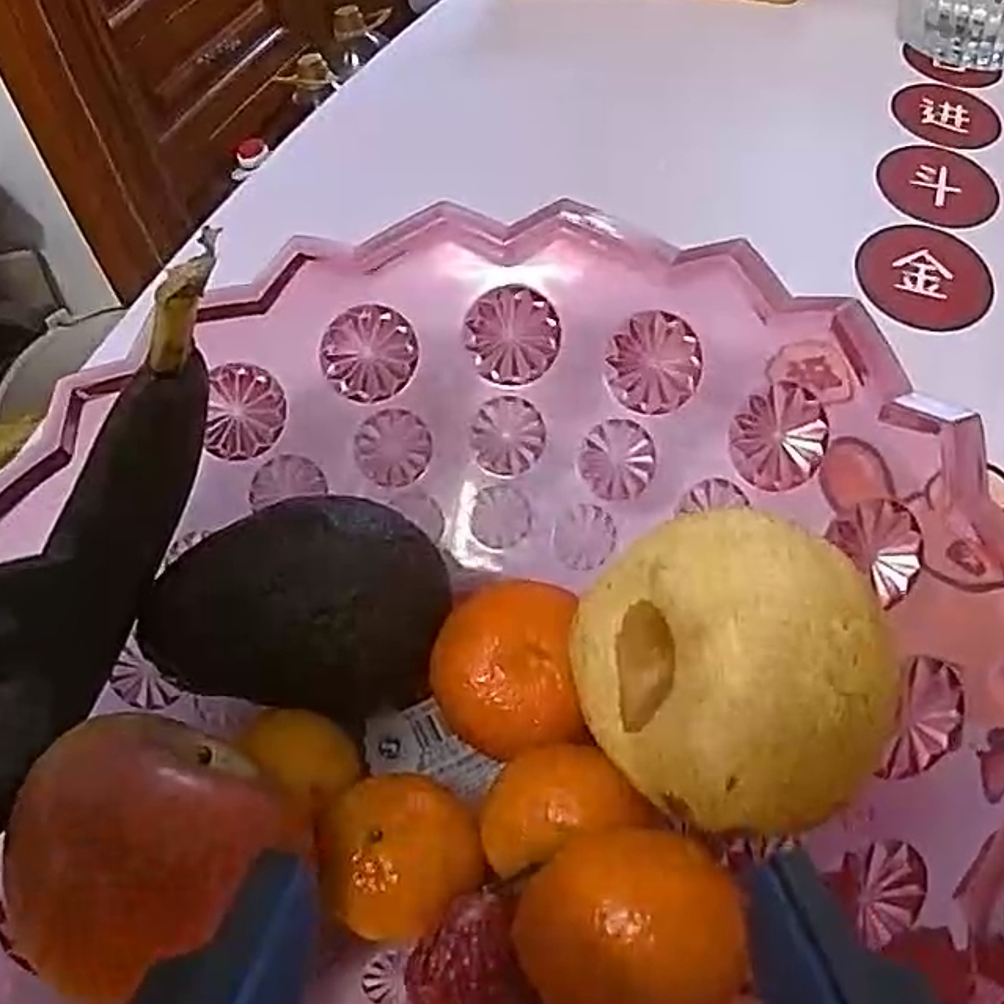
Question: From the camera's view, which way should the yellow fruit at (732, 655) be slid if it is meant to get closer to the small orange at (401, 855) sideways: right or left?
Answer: left

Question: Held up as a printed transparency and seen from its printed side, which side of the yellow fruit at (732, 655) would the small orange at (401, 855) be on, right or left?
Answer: left

